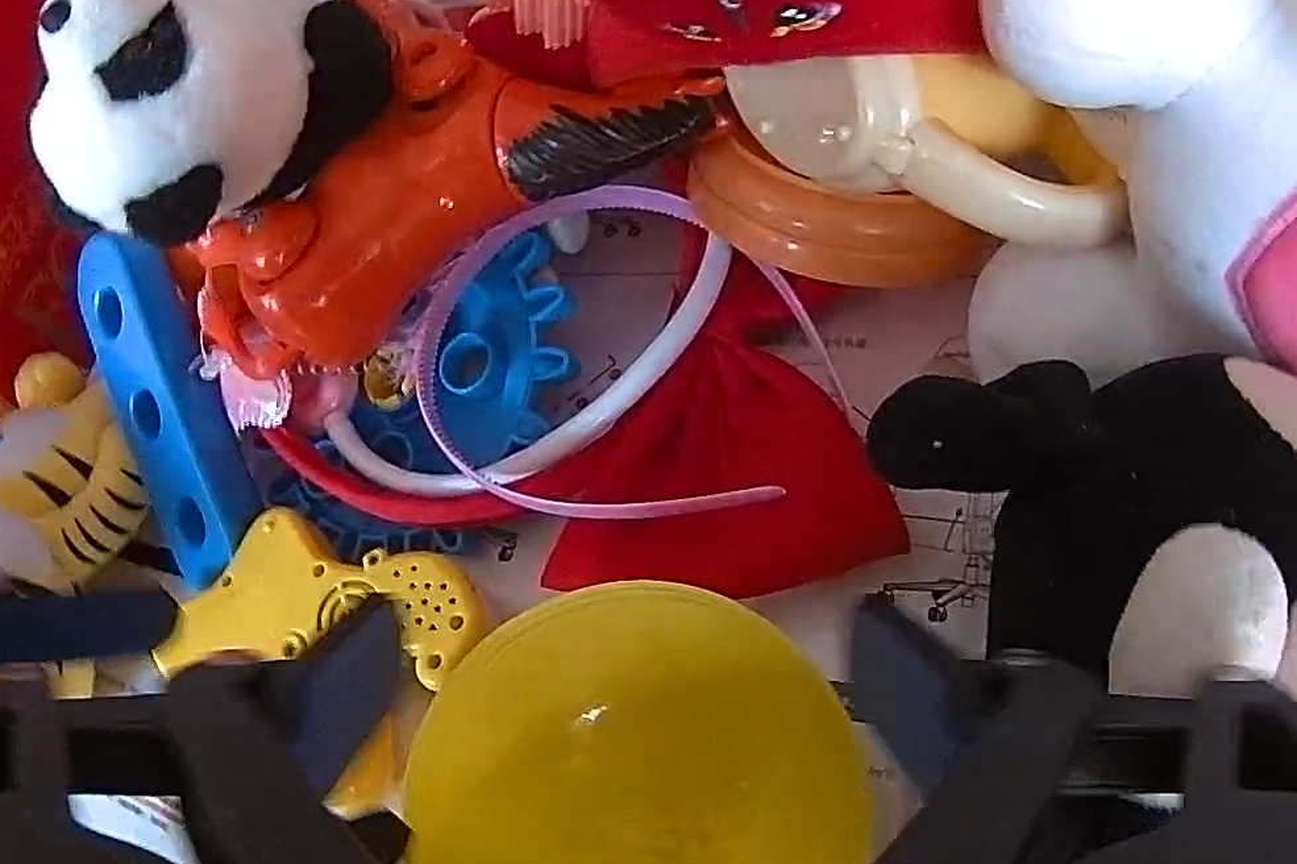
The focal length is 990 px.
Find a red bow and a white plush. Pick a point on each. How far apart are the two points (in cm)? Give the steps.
Red bow: pixel (734, 432), depth ≈ 25.2 cm
White plush: pixel (1247, 142), depth ≈ 15.9 cm
Difference across the image ≈ 10.9 cm
Depth difference = 25.2 - 15.9 = 9.3 cm
Total distance = sqrt(difference across the image^2 + depth difference^2) = sqrt(10.9^2 + 9.3^2) = 14.3 cm
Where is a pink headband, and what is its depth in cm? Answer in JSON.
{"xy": [433, 348], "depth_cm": 28.1}
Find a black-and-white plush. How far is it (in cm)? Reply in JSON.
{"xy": [1194, 498], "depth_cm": 13.8}
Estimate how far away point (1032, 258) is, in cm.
21.8
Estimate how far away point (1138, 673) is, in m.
0.11
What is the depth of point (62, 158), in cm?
20.7
